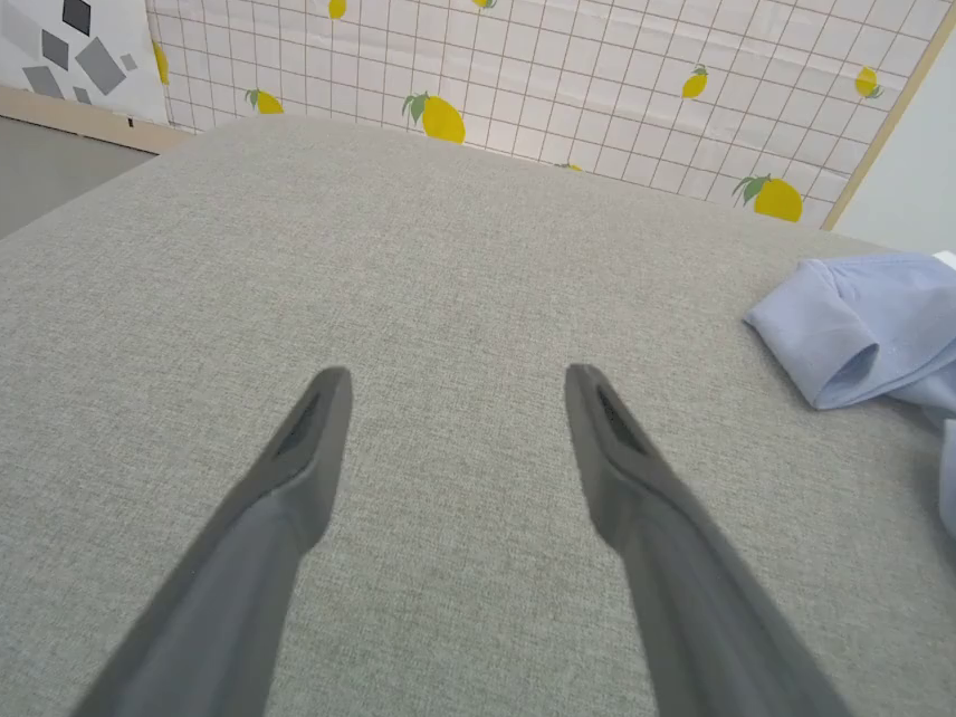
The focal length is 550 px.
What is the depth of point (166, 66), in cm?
103.0
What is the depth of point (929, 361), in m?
0.238
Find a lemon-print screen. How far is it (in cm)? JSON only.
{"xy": [562, 51], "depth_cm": 84.8}
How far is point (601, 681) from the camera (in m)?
0.163
